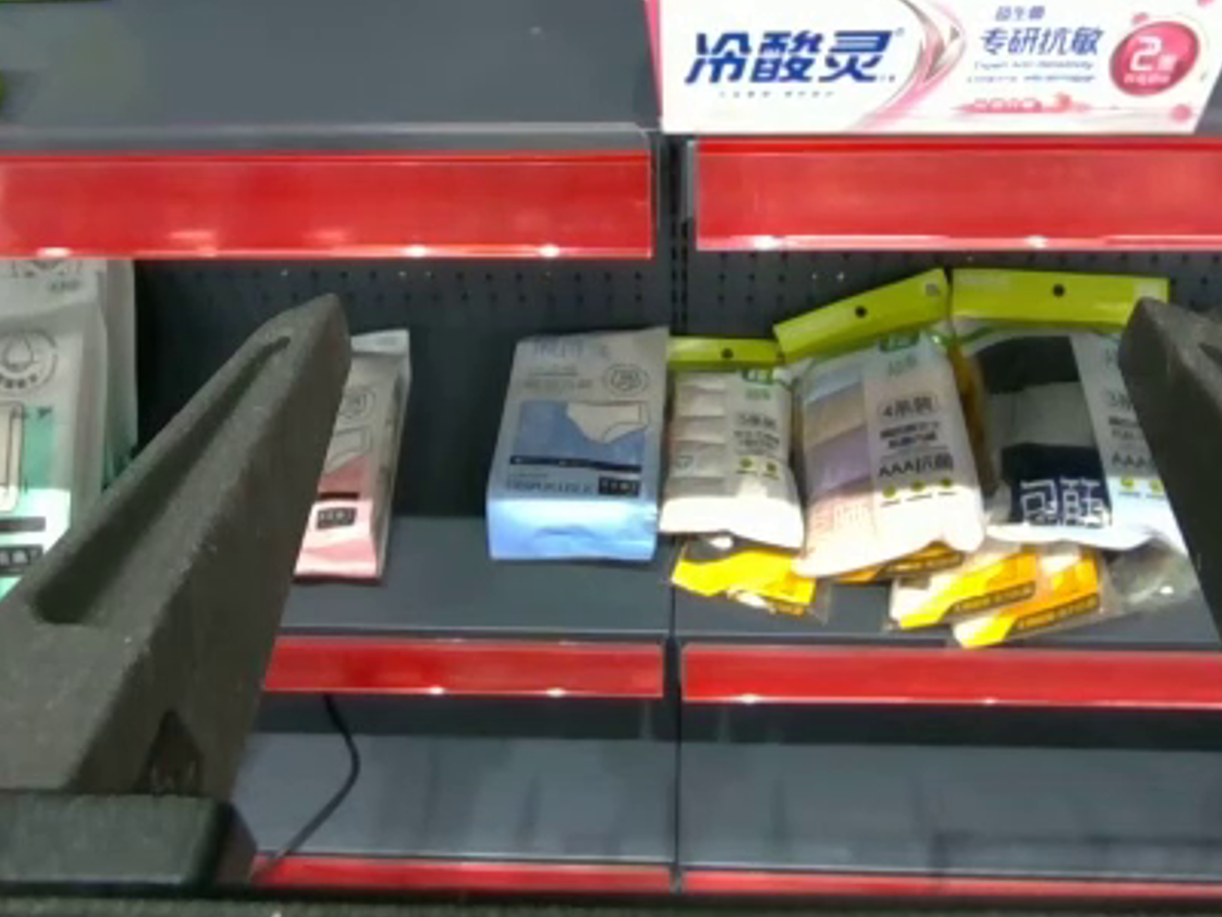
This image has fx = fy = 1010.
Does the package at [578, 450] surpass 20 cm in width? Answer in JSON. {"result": false}
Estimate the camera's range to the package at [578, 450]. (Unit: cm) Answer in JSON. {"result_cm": 72.5}
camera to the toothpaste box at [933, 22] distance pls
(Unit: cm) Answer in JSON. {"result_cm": 31.9}
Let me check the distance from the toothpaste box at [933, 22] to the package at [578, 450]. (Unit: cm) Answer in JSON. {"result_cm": 46.1}
